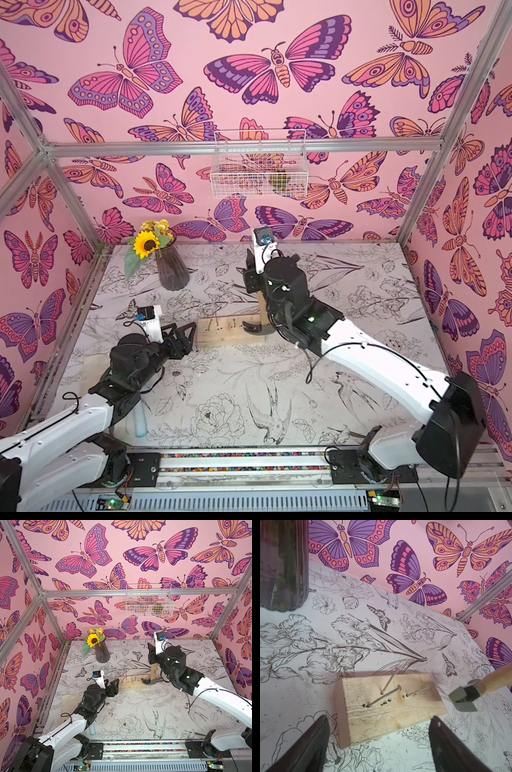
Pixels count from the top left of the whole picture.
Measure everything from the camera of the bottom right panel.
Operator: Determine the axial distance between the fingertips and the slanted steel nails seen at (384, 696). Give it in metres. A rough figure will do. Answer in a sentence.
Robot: The approach-axis offset between the TCP and the slanted steel nails seen at (384, 696) is 0.10 m.
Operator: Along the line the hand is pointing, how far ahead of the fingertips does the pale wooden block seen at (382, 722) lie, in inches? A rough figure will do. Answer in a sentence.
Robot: The remaining forward travel before the fingers are even with the pale wooden block seen at (382, 722) is 3 in.
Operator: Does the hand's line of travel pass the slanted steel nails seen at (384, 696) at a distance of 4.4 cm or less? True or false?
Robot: false
